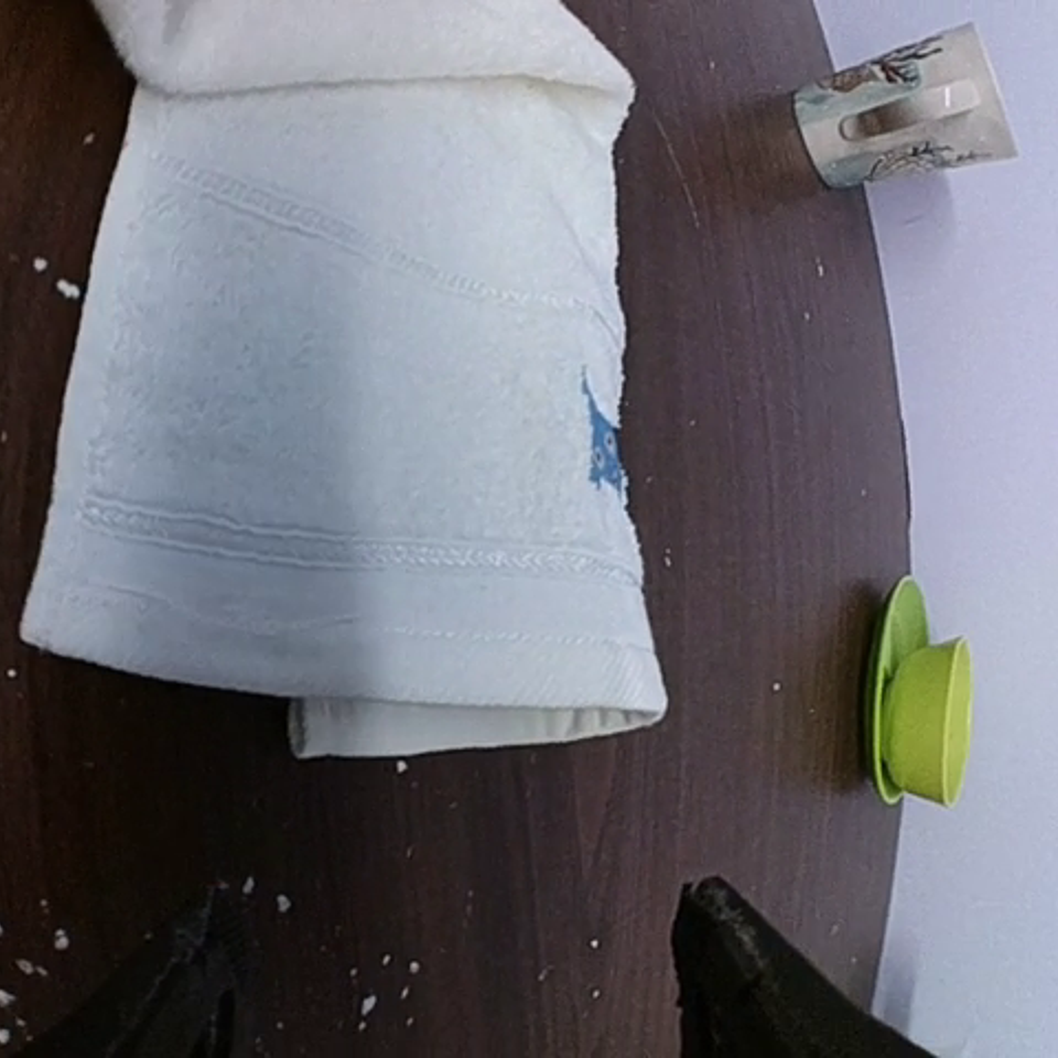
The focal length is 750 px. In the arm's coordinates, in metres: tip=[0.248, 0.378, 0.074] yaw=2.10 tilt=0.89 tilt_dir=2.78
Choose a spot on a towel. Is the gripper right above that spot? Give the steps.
Towel: pixel (340, 483)
Going straight down, the gripper lands at: (244, 823)
Error right in the image ≈ 0.015 m
Error up in the image ≈ 0.068 m
Image right, in the arm's axes = (cos(yaw), sin(yaw)) = (cos(2.10), sin(2.10)) = (-0.505, 0.863)
Image up, in the arm's axes = (-sin(yaw), cos(yaw)) = (-0.863, -0.505)
Move = error right × image right + error up × image up = 0.015 × (-0.505, 0.863) + 0.068 × (-0.863, -0.505) = (-0.066, -0.021) m
Goal = tip + move = (0.248, 0.378) + (-0.066, -0.021) = (0.182, 0.357) m
Distance to move = √((-0.066)² + (-0.021)²) = 0.069 m
Lined up (within 0.02 m)? 0.069 ≥ 0.02, so no
